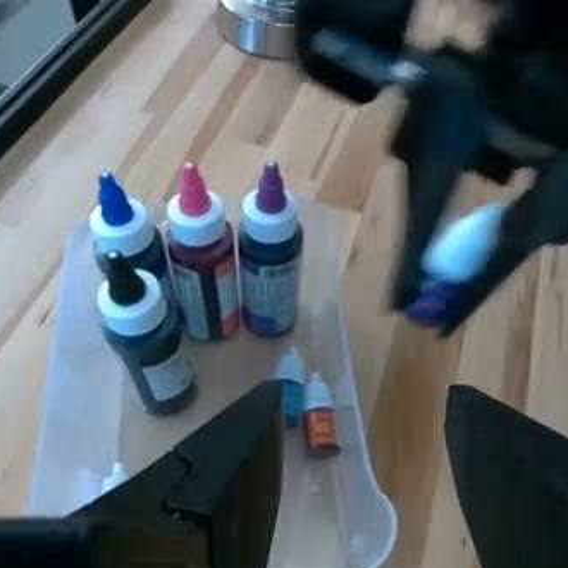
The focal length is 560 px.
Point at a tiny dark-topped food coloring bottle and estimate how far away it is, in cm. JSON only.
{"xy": [143, 333], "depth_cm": 25.0}
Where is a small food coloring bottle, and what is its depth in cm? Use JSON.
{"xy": [202, 233], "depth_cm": 27.4}
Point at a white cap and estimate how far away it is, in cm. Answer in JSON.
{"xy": [462, 248], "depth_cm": 19.7}
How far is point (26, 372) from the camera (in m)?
0.326
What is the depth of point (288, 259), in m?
0.294
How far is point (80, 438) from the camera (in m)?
0.307
